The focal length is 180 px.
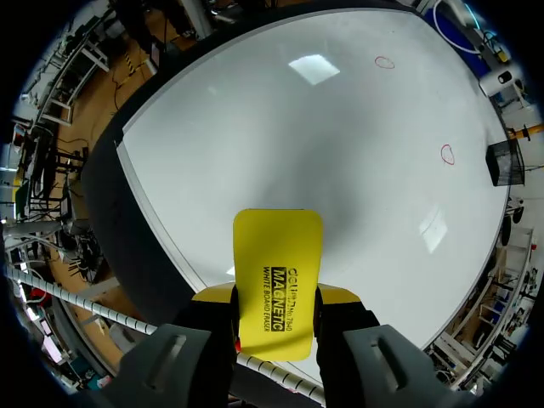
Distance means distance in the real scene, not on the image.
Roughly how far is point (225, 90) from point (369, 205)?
0.650 feet

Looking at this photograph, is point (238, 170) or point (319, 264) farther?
point (238, 170)

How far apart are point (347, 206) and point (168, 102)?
24.3cm

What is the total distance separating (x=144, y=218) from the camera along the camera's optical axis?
0.549 feet

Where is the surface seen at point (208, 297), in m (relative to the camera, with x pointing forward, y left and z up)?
(0.078, 0.034, -0.045)

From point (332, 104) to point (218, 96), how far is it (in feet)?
0.41

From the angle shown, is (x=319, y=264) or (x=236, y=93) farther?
(x=236, y=93)

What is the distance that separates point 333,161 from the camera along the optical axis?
16.2 cm

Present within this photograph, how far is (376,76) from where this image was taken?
160 mm

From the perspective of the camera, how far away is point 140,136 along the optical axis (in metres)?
0.17

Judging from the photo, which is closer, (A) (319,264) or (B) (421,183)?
(A) (319,264)

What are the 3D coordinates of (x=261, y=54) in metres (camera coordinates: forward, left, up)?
(0.164, 0.019, 0.193)

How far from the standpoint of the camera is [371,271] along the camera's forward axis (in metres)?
0.16

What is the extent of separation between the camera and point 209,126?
0.17 meters

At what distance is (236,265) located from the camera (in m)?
0.09

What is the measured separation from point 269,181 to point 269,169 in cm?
1.1

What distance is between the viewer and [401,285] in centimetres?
16.0
